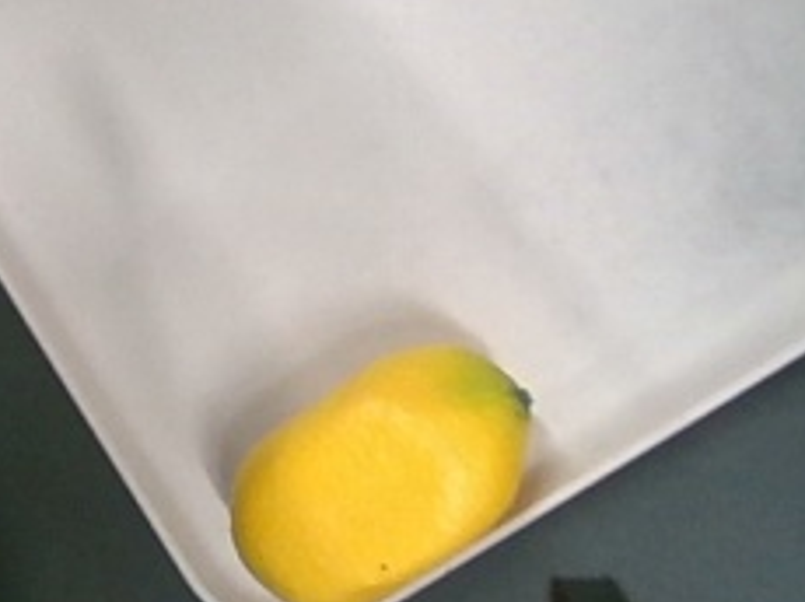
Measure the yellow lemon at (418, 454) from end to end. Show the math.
Physical span: about 8.1 cm
Edges: (248, 568), (516, 389)
Span in pixels = sqrt((516 - 248)^2 + (568 - 389)^2) = 322 px
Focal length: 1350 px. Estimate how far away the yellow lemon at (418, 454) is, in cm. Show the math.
Distance = focal length * physical span / span in pixels = 1350 * 8.1 / 322 = 34.0 cm
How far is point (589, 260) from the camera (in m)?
0.356
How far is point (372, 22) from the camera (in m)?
0.372
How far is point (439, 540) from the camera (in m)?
0.323
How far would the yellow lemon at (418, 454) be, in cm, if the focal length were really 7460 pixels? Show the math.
Distance = focal length * physical span / span in pixels = 7460 * 8.1 / 322 = 187.7 cm
